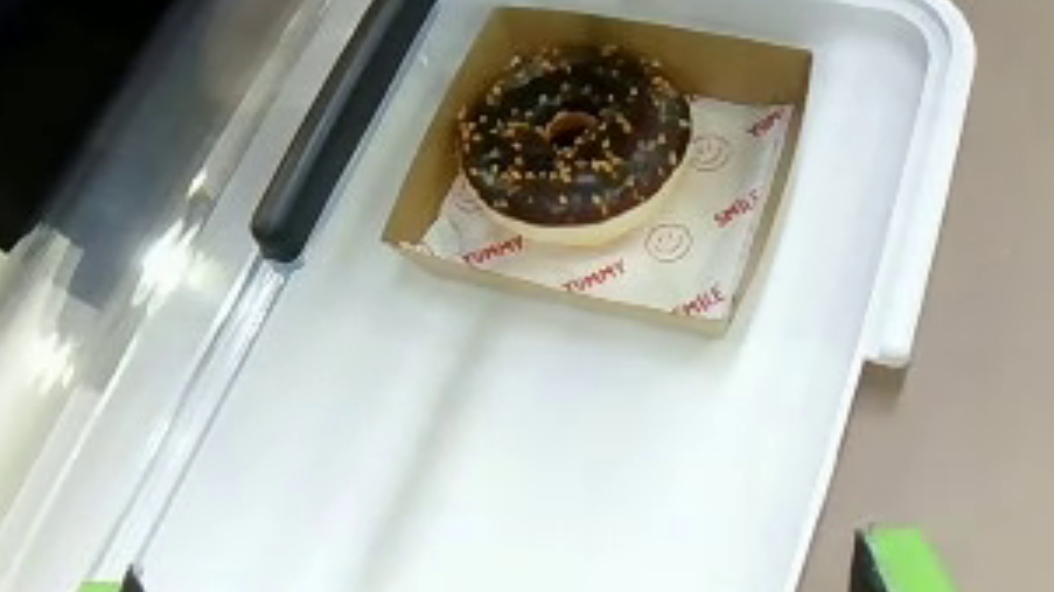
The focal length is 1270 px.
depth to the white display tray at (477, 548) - 43.6 cm
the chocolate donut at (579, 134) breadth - 9.1 cm
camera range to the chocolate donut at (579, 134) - 49.7 cm
